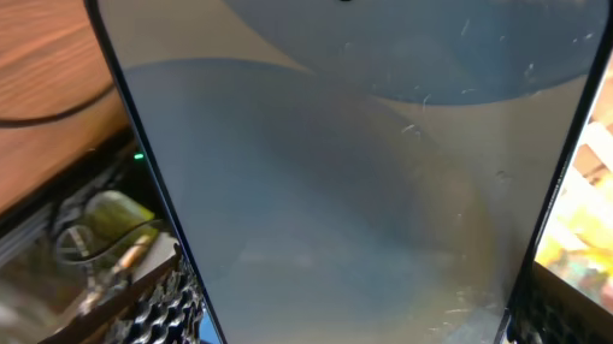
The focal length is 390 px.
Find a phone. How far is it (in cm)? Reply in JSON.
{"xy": [358, 77], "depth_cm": 6.2}
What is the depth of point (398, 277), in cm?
8.5
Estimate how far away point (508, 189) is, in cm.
7.2
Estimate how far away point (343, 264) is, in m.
0.083
